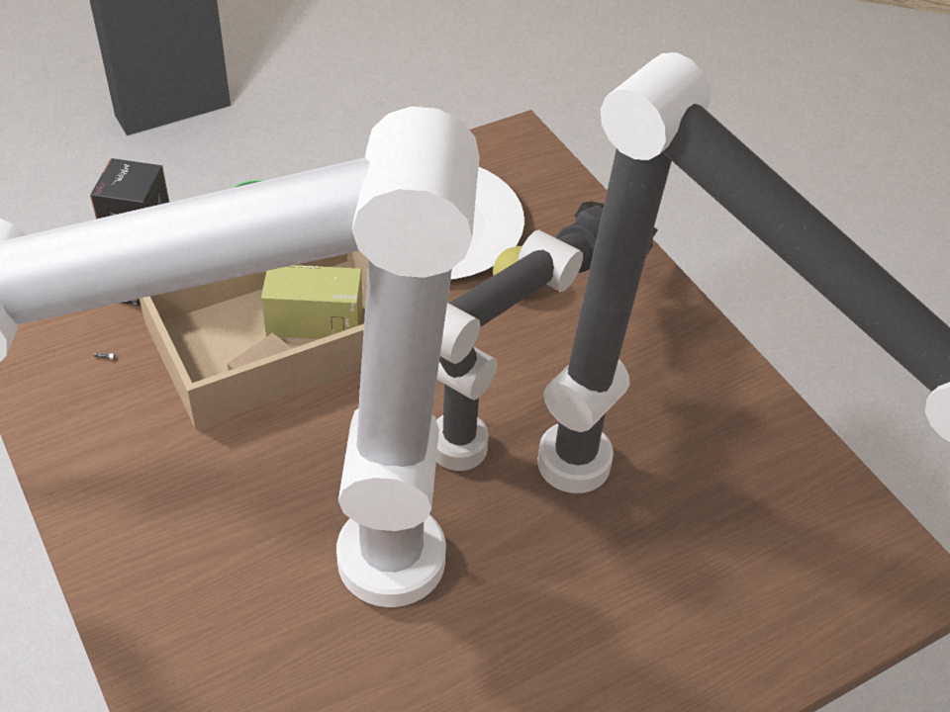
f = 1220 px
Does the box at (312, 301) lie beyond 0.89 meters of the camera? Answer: yep
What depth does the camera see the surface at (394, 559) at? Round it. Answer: 1.3 meters
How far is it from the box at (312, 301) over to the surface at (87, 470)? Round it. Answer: 0.3 meters
